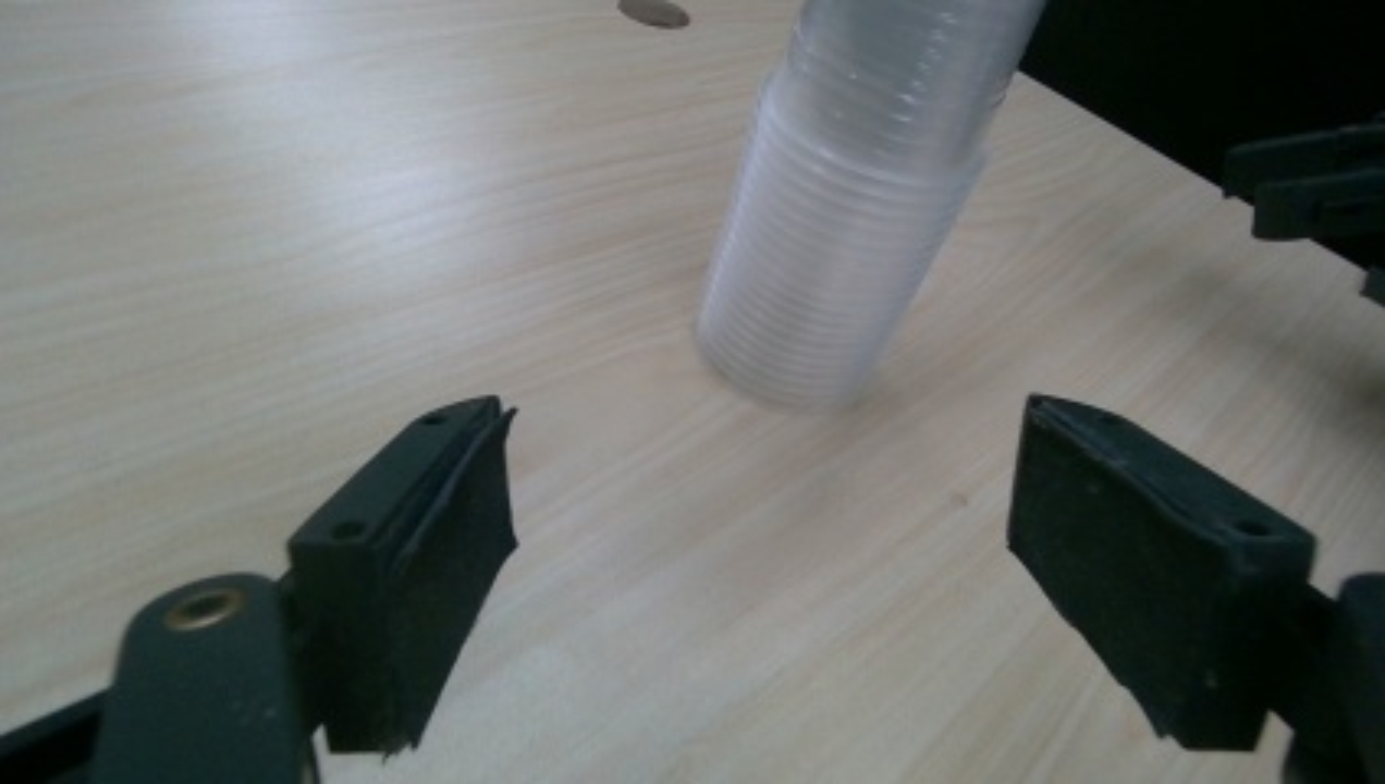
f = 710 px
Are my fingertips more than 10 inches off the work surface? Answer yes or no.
No
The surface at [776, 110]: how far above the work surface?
3.8 inches
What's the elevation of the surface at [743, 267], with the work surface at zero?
1.8 inches
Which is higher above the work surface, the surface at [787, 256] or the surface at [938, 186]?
The surface at [938, 186]
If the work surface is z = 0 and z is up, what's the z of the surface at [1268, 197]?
3.1 inches
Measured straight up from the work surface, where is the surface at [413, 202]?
0.0 inches
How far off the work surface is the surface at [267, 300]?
0.0 inches
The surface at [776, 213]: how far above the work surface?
2.8 inches
